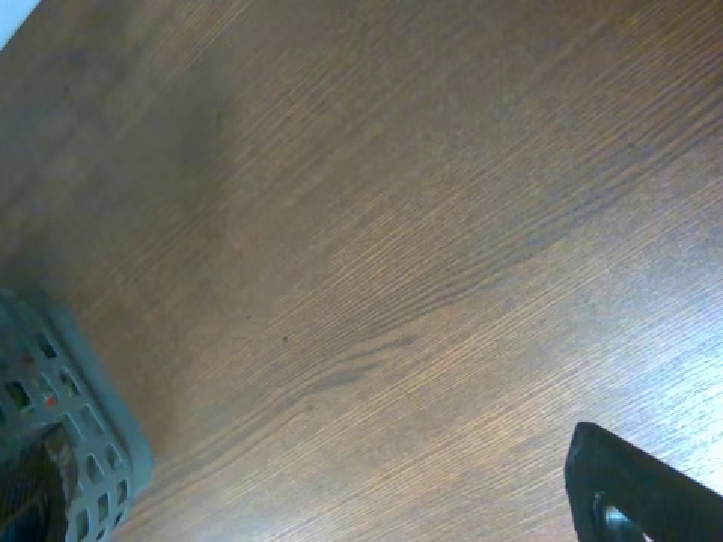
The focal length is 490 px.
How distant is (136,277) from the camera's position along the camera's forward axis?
40.0cm

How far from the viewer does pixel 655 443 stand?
0.325 meters

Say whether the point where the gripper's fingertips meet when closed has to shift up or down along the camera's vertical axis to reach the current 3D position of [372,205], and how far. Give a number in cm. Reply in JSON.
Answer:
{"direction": "up", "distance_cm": 8.2}

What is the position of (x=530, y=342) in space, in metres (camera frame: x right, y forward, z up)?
(0.113, 0.337, -0.048)

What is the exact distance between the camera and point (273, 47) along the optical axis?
36.1cm

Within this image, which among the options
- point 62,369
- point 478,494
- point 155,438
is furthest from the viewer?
point 155,438

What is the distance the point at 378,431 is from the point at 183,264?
0.203 m

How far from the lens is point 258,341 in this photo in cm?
38.0

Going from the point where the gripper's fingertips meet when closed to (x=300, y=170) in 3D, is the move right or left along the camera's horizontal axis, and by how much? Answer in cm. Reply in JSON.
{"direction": "left", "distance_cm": 3.9}

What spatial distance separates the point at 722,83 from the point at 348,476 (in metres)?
0.354

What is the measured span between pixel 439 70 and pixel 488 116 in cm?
4.7

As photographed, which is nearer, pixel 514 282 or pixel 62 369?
pixel 514 282

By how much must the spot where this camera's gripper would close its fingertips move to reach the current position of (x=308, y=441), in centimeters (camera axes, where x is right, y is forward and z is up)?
(-3.4, 28.2, -9.8)

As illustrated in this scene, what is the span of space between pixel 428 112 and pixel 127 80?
0.250 m

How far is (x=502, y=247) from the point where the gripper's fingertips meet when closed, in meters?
0.267

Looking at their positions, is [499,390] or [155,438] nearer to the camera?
[499,390]

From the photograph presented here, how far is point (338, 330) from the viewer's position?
36.5 centimetres

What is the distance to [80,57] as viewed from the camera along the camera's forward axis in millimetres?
398

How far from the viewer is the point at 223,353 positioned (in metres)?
0.387

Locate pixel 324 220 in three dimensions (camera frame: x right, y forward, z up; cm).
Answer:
(-2.8, 36.2, 3.7)

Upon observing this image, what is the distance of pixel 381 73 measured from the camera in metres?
0.345

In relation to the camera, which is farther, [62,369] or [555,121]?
[62,369]

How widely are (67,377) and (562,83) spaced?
0.428 m

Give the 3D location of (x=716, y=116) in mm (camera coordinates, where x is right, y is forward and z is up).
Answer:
(210, 306, 92)

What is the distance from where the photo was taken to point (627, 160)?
1.041ft

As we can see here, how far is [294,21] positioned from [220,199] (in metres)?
0.144

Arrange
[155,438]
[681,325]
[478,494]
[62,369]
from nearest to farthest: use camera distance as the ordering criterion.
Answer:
[681,325] < [478,494] < [62,369] < [155,438]
